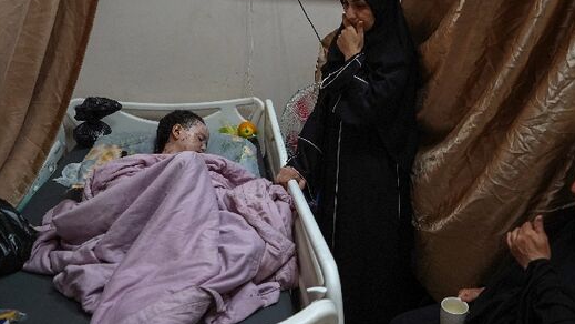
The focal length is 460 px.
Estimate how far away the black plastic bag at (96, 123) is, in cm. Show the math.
Opposite edges: (89, 96), (89, 149)
Actual span: about 26.3 cm
Span in pixels = 149 - 96 = 53 px
Distance from the camera = focal length * actual span / span in pixels = 460 * 26.3 / 53 = 228.3 cm
